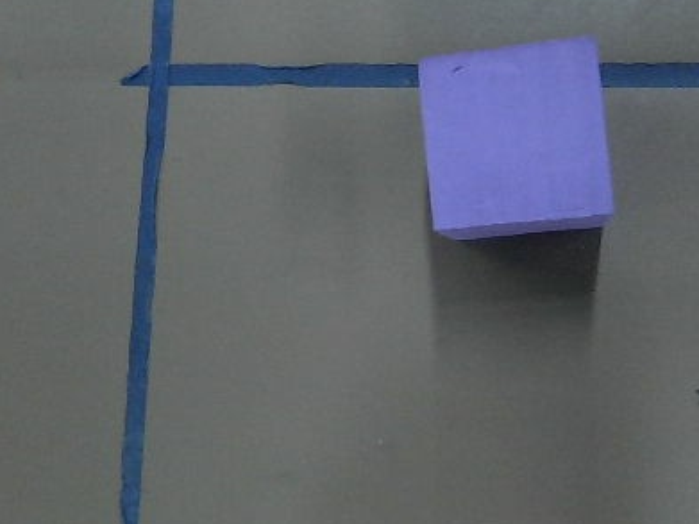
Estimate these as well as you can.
**Calculate the distance from the purple block located at <515, 136> to the point at <406, 18>. Report lengths in cm. A rough figure will do. Digits only.**
10

**Is the purple block located at <515, 136> nearer than 53cm to the camera or not?**
yep

**Tell me the distance between the point at <240, 358> and the point at <185, 113>. Report lengths in cm. A rough figure will do. Digits only.**
11

**Estimate depth: the point at <304, 372>. Report lengths in cm. A rough figure will do. Digits only.**
35

